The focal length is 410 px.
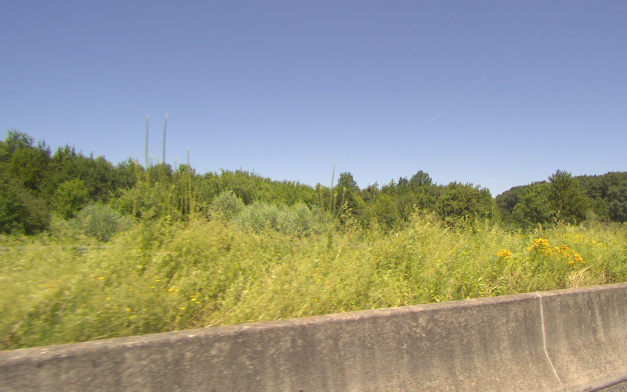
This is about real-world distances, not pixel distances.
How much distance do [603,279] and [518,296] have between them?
202 cm

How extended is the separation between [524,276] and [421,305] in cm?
190

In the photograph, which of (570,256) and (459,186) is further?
(459,186)

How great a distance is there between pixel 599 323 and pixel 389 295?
7.83 ft

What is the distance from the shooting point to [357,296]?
3044 mm

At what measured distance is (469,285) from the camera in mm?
3592

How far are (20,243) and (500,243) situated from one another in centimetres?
545

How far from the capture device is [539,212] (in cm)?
6358

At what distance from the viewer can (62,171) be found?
50497 millimetres

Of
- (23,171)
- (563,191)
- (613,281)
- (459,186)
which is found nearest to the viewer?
(613,281)

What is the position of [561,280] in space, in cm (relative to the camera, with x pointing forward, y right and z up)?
(456, 292, -96)

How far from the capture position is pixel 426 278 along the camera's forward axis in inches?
153

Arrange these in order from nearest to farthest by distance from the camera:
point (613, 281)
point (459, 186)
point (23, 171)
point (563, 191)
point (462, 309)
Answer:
point (462, 309) < point (613, 281) < point (23, 171) < point (459, 186) < point (563, 191)

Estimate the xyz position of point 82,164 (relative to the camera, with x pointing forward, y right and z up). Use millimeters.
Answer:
(53032, -28145, 3626)

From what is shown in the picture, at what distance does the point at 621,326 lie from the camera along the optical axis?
13.1 ft

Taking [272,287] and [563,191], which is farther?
[563,191]

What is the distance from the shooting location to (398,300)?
131 inches

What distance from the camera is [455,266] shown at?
4.07 meters

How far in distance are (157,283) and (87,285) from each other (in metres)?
0.47

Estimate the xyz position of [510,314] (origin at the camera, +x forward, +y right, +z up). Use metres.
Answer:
(3.25, 1.64, -0.95)

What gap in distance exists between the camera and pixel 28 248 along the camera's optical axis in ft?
13.1

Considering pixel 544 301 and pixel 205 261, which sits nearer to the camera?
pixel 205 261

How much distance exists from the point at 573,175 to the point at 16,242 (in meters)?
76.9
